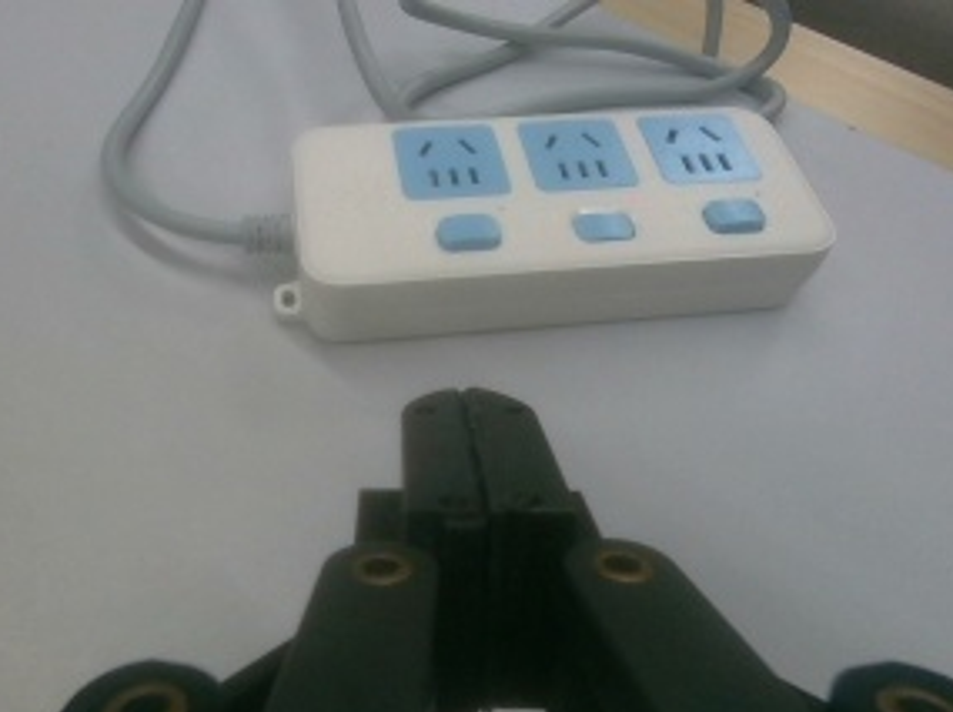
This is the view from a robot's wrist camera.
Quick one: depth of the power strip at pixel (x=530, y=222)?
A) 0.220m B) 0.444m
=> A)
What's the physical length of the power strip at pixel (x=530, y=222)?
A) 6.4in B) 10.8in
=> A)
